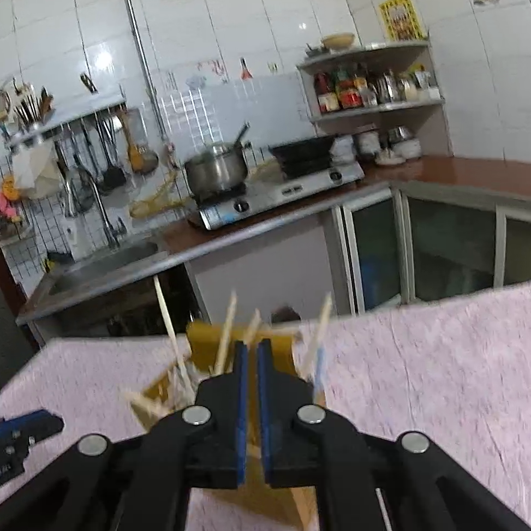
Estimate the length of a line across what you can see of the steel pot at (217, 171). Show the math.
Real size ≈ 18.9 cm
Opposite edges: (211, 144), (235, 186)
Apparent size = √((235 − 211)² + (186 − 144)²) = 48 px
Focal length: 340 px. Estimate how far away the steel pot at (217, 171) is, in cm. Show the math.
Depth = focal length × real size / apparent size = 340 × 18.9 / 48 = 133.9 cm
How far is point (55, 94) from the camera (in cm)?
125.4
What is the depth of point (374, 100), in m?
1.52
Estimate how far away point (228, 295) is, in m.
1.22
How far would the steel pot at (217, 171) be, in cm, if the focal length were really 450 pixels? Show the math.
Depth = focal length × real size / apparent size = 450 × 18.9 / 48 = 177.2 cm
